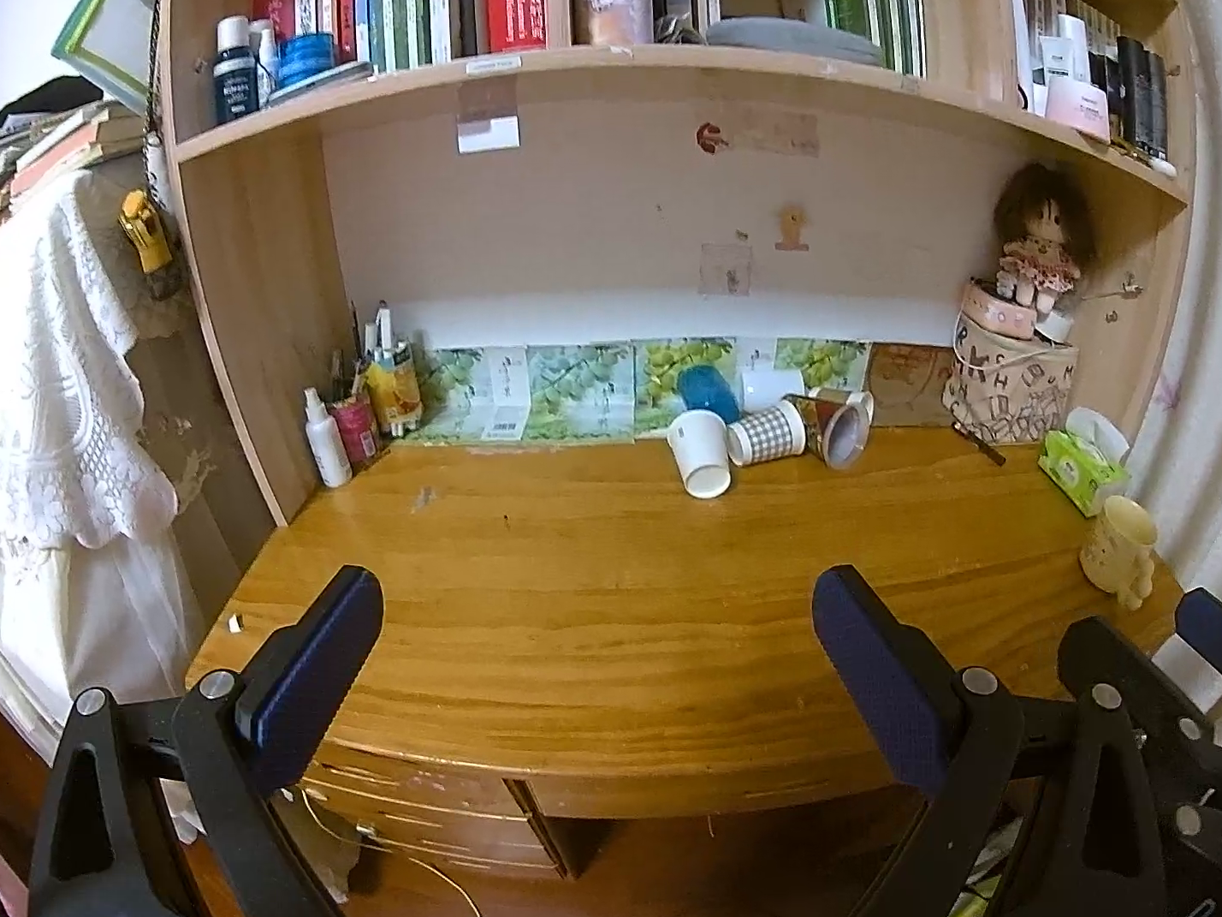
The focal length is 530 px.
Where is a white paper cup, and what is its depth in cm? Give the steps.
Position in the image: (699, 452)
Edge pixels: (693, 409), (703, 499)
Span in the image = √((703 − 693)² + (499 − 409)²) = 91 px
True span ≈ 10.4 cm
Depth = focal length × true span ÷ span in the image = 530 × 10.4 ÷ 91 = 60.6 cm
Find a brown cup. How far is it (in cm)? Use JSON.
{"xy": [836, 426], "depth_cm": 61.0}
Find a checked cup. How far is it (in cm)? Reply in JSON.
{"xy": [768, 432], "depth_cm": 59.6}
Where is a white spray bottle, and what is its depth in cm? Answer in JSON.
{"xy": [327, 439], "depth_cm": 59.3}
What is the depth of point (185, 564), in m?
0.450
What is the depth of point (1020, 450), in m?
0.597
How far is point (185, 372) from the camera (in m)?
0.443
